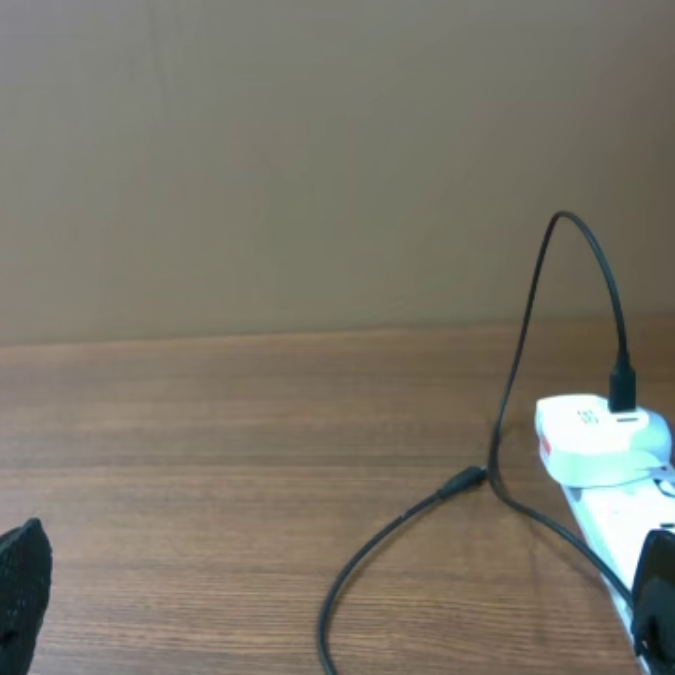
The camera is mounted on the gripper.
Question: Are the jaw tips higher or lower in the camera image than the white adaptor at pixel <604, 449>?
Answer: lower

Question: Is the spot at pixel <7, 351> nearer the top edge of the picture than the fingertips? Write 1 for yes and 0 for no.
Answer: 1

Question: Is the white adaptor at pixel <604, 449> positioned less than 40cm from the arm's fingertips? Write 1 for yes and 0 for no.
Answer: 1

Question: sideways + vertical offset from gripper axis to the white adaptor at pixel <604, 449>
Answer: 14.2cm to the right / 12.2cm down

